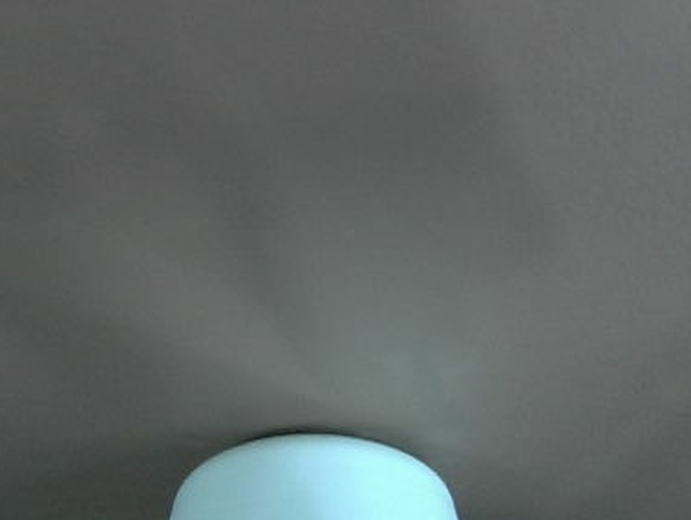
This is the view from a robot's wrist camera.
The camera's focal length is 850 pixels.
Does the spot at pixel (255,348) appear closer to the camera than the spot at pixel (580,44) in this picture? Reply YES or NO.
NO
Need depth of the spot at pixel (465,308) from the camera. In mm, please. Reply in plain English.
Maybe 133mm.
Is the spot at pixel (602,491) at a shallower depth than the spot at pixel (205,207)? Reply YES or NO.
NO
Can you measure the spot at pixel (602,491) to the spot at pixel (238,275) (mm)? Reply in plain English.
Best guess: 94mm.
Not the pixel distance, the real one: how far is the spot at pixel (255,348) from the spot at pixel (205,207) (mm)? Reply in plain English.
About 34mm.
Along the viewing direction, how far away is the spot at pixel (238,275) (mm)? Reply in plain English.
Approximately 130mm.
What is the distance between the camera and the spot at pixel (487,497) (mm)? Reply in plain English.
Maybe 180mm.
What's the distance between the spot at pixel (487,497) and the spot at pixel (580,44) (mm)? Reply in plain English.
About 111mm.
